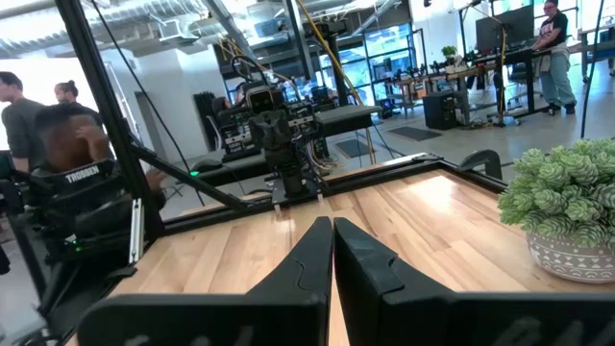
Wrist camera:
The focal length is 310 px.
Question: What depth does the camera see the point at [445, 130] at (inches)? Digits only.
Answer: 183.1

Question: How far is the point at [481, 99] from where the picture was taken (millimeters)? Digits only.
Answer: 4704

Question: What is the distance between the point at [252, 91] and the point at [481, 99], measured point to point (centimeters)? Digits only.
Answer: 505.1

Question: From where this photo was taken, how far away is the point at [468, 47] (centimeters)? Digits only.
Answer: 485.7

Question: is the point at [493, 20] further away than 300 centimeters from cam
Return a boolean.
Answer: True

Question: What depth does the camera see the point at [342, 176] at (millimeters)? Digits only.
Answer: 842

